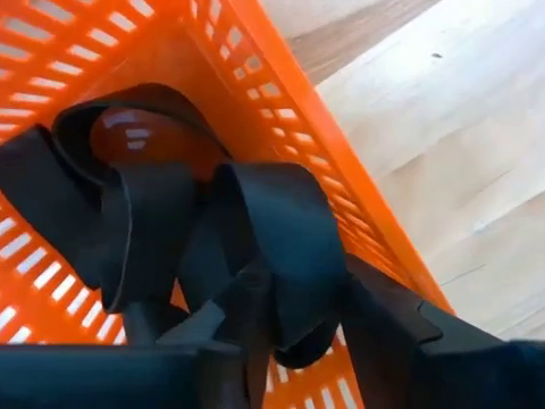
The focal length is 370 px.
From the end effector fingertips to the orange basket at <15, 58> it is 3.6 inches.
